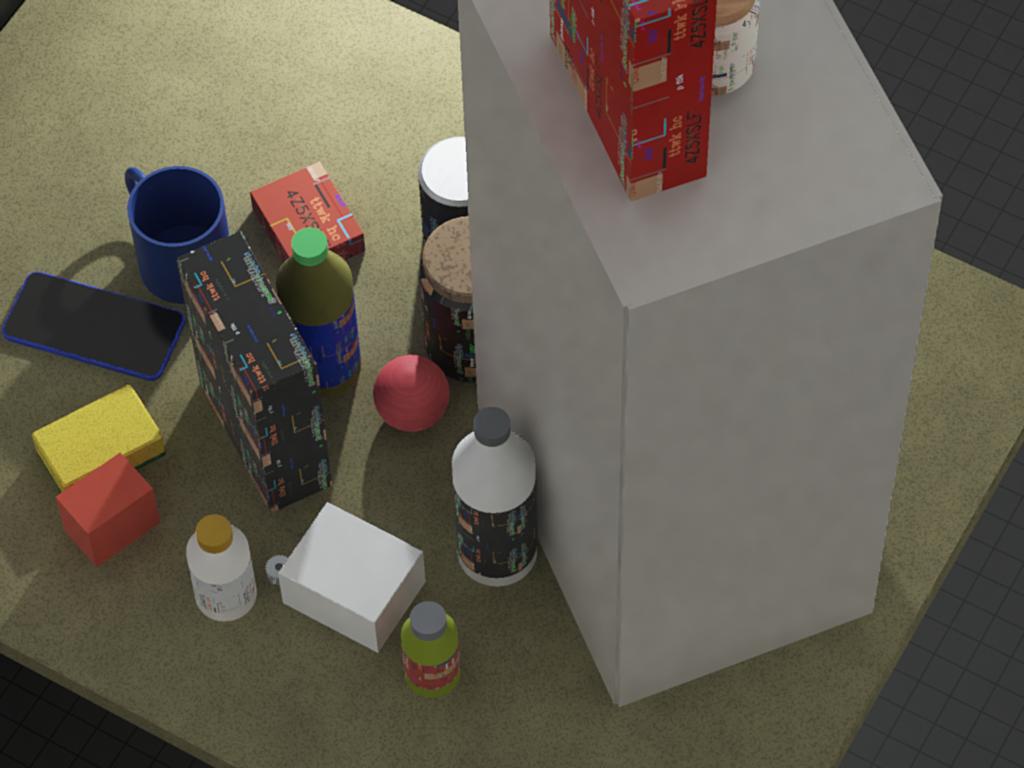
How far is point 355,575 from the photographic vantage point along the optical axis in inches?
110.93

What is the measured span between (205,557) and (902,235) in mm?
733

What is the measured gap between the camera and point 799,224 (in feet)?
7.58

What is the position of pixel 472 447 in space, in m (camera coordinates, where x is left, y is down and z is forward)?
(0.032, 0.052, 2.728)

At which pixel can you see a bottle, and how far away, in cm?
(430,650), 275.5 cm

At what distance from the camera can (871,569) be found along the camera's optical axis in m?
2.78

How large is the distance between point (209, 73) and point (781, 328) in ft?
3.10

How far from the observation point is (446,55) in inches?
124.49

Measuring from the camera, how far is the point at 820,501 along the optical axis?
8.651 feet

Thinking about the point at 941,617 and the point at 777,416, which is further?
the point at 941,617

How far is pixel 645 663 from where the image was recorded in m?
2.76

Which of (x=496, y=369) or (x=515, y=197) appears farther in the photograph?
(x=496, y=369)

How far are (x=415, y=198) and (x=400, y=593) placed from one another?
0.43 metres

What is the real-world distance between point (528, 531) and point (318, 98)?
1.775 feet

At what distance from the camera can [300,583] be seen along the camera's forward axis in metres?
2.81

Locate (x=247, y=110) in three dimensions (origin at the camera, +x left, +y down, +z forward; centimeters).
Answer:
(24.6, -25.5, 313.3)

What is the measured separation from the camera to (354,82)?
3.15m

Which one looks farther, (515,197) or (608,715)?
(608,715)
